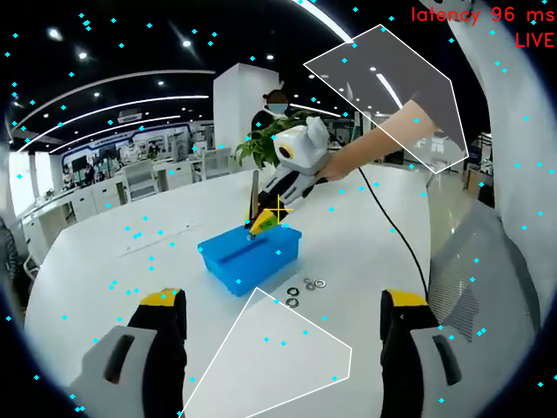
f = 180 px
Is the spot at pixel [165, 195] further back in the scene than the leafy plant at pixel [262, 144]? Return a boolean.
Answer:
True
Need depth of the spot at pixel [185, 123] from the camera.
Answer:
4.88 m
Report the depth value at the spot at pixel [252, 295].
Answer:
0.27 m
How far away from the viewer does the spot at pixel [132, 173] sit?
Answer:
1.79 m
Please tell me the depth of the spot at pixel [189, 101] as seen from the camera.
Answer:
4.28 m
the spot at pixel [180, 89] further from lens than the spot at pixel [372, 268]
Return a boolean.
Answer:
True
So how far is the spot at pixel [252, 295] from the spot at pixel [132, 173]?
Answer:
2.52 m
